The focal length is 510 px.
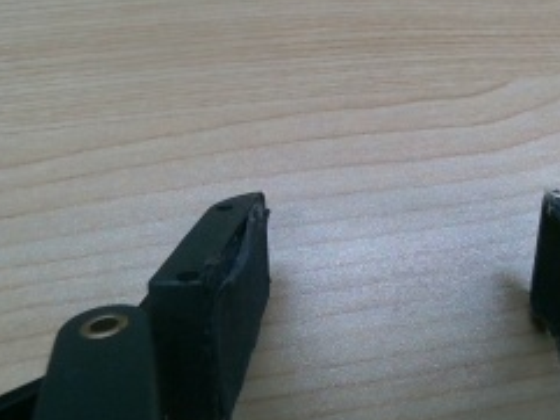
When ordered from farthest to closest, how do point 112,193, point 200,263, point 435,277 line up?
point 112,193 → point 435,277 → point 200,263

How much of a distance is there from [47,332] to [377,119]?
0.297 feet

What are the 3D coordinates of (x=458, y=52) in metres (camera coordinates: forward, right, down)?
(0.139, 0.051, -0.045)

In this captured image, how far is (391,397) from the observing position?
0.10 metres

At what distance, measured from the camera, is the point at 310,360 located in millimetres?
103

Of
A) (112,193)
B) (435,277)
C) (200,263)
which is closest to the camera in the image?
(200,263)

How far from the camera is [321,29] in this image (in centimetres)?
14.9

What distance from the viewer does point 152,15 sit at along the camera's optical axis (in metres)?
0.16

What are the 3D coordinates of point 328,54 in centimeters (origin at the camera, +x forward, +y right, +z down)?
(14.4, 1.4, -4.5)

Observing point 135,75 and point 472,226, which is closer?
point 472,226

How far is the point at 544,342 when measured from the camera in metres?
0.10

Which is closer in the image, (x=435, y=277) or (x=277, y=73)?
(x=435, y=277)

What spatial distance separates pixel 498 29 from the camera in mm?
141

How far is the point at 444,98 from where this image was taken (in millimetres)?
131

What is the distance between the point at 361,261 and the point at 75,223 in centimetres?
6.8

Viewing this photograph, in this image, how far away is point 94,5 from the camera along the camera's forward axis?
164 mm

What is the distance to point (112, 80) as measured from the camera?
5.82 inches

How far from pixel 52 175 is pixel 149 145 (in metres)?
0.02

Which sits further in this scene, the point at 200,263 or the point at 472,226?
the point at 472,226

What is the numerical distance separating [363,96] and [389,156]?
2.1cm

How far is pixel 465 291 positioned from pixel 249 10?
0.348 ft

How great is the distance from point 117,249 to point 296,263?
4.1cm

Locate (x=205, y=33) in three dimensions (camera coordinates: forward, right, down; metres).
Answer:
(0.153, -0.021, -0.052)
